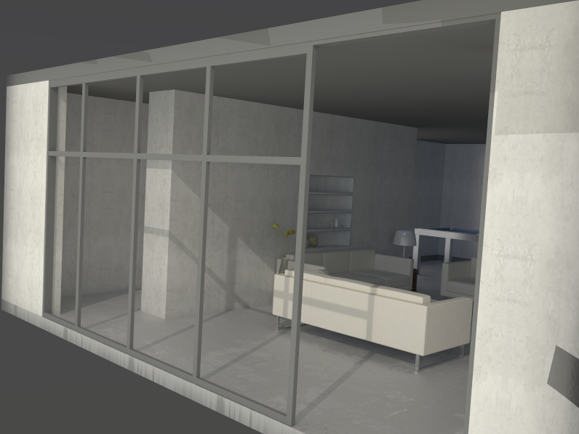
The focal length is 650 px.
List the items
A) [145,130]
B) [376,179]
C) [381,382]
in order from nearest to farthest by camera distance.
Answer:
[381,382] < [145,130] < [376,179]

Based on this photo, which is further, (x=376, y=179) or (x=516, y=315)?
(x=376, y=179)

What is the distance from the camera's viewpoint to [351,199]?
9212 millimetres

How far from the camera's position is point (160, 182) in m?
7.09

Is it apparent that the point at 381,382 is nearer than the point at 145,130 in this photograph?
Yes

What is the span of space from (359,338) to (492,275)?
9.80 ft

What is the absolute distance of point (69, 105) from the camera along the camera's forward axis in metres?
7.77

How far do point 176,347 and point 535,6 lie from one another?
4.25 meters

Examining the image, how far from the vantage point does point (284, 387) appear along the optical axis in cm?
501

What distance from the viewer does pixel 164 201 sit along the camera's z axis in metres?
7.04

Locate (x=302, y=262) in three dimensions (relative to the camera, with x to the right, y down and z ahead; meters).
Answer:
(0.08, 0.29, 4.18)

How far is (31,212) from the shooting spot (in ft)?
22.9

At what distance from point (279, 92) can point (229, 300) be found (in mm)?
2573

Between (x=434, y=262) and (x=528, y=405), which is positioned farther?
(x=434, y=262)

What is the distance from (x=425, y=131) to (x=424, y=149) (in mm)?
2607

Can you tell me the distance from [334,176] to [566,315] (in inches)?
237

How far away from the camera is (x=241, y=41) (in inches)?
179

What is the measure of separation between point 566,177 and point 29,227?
5.77 m

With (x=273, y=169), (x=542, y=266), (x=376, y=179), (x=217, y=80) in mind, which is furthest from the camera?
(x=376, y=179)

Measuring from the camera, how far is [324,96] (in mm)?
6834

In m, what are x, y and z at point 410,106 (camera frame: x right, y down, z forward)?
(1.37, -1.25, 7.36)

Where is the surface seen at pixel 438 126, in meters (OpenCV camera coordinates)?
(2.25, -1.36, 9.83)

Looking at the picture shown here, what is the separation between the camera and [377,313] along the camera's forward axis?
19.4 feet
